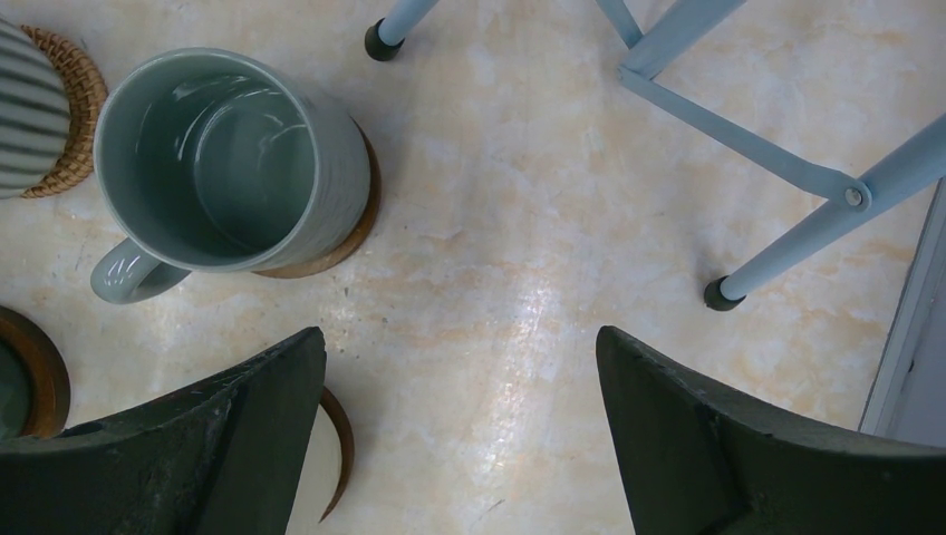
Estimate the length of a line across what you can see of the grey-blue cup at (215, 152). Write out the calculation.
True size ≈ 8.8 cm
Opposite edges: (192, 48), (241, 270)
Size in the image = √((241 − 192)² + (270 − 48)²) = 227 px
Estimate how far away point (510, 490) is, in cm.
30.8
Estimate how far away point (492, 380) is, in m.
0.302
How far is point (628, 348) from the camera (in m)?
0.123
